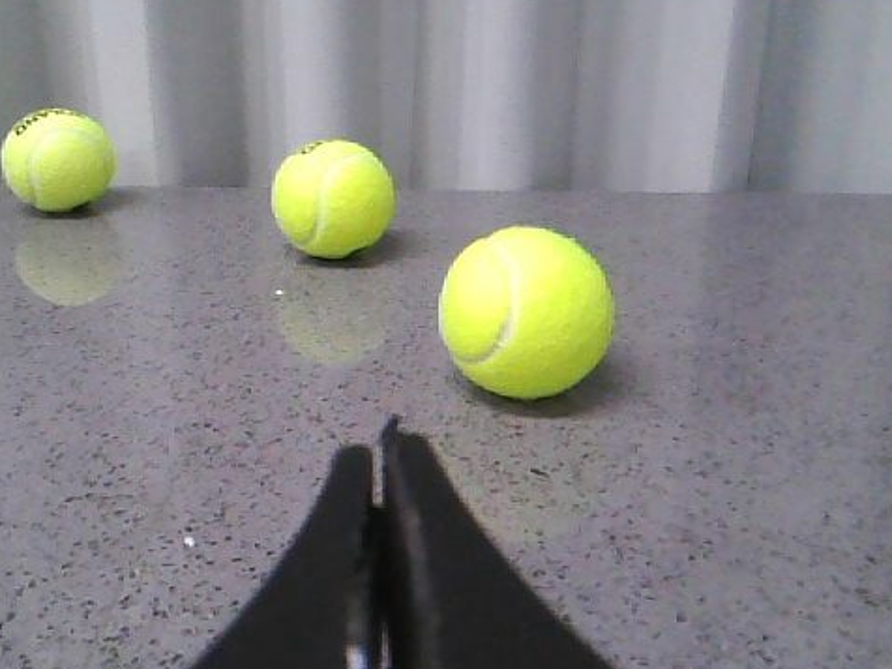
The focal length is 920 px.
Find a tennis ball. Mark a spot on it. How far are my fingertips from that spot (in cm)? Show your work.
Where the fingertips would meet: pixel (390, 508), depth ≈ 11.7 cm
Tennis ball: pixel (525, 297), depth ≈ 33.5 cm
Ahead = object depth − fingertip depth = 33.5 − 11.7 = 21.8 cm
Right of the fingertips ≈ 5.5 cm
Down from the fingertips ≈ -1.7 cm
Total distance = √(ahead² + right² + down²) = √(21.8² + 5.5² + (-1.7)²) = 22.5 cm
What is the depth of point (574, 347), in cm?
33.8
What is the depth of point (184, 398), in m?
0.36
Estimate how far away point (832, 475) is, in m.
0.31
